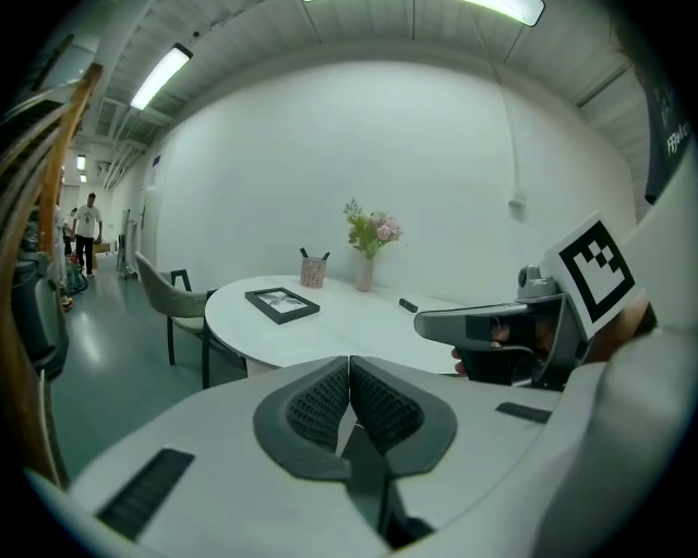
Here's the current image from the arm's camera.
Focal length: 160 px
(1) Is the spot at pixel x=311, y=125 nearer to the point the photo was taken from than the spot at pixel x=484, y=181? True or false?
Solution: False
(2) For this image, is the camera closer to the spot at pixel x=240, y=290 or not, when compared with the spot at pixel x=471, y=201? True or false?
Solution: True
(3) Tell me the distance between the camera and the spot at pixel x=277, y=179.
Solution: 83.2 centimetres
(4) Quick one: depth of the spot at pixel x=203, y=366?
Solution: 62.7 centimetres
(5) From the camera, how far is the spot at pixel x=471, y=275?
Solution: 69.5 centimetres
